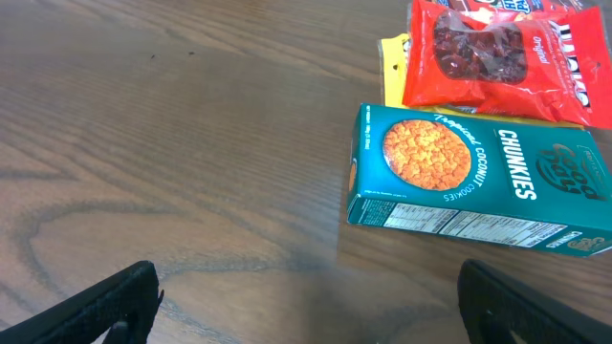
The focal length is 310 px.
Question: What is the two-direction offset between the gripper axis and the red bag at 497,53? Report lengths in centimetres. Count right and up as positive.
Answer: [15.2, 5.5]

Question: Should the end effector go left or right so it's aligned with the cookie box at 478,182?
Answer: right

